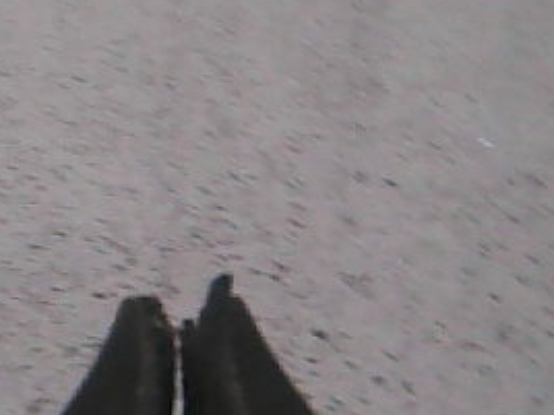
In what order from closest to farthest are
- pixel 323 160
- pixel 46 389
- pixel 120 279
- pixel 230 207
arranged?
1. pixel 46 389
2. pixel 120 279
3. pixel 230 207
4. pixel 323 160

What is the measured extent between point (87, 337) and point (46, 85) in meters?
0.136

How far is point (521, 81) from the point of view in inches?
14.63

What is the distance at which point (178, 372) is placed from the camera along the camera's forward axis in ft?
0.336

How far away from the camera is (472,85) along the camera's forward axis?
1.209ft

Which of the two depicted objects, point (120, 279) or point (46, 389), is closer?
point (46, 389)

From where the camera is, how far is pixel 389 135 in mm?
334

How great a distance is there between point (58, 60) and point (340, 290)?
0.533ft

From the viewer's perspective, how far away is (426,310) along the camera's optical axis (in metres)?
0.260

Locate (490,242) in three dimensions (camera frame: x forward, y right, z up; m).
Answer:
(0.287, 0.058, -0.009)

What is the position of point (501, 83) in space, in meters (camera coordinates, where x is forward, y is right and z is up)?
(0.369, 0.080, 0.044)

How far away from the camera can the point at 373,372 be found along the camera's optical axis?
241 millimetres

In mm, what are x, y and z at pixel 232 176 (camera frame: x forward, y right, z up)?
(308, -13, 9)

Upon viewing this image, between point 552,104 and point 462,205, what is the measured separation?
80 millimetres

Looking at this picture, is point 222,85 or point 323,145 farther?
point 222,85

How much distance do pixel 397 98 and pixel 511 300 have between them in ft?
0.361

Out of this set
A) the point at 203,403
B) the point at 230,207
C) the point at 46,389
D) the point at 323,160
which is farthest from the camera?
the point at 323,160

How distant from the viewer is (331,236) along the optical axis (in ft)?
0.933

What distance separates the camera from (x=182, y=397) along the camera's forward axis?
107mm

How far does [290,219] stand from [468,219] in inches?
1.96

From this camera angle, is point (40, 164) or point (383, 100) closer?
point (40, 164)

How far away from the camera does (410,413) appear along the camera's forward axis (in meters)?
0.231

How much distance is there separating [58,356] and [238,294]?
48 mm
